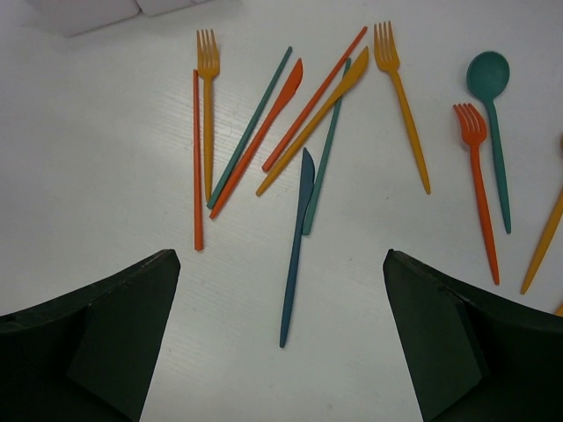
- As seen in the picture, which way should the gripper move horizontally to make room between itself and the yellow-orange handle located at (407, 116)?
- left
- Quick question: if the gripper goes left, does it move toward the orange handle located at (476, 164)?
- no
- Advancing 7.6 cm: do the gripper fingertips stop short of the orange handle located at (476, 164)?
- yes
